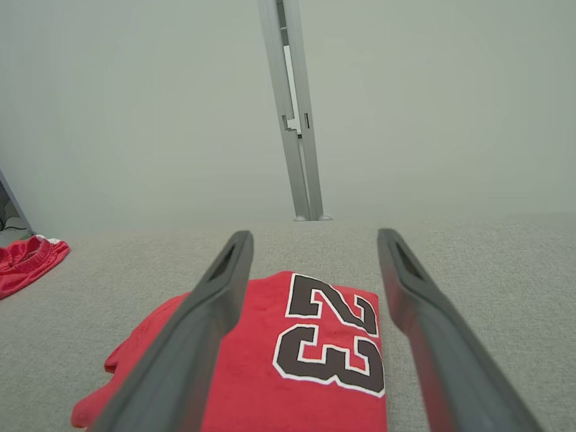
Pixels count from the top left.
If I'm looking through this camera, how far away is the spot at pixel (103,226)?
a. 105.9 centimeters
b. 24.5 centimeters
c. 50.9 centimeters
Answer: a.
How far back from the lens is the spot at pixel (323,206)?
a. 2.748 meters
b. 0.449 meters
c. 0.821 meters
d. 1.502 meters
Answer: c.
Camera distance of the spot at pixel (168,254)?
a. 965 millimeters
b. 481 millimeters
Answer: b.
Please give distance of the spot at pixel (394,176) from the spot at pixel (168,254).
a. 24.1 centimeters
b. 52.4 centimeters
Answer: b.
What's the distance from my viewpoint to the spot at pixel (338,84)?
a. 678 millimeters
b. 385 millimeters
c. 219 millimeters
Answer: a.
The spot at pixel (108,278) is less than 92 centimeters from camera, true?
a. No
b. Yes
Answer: b.
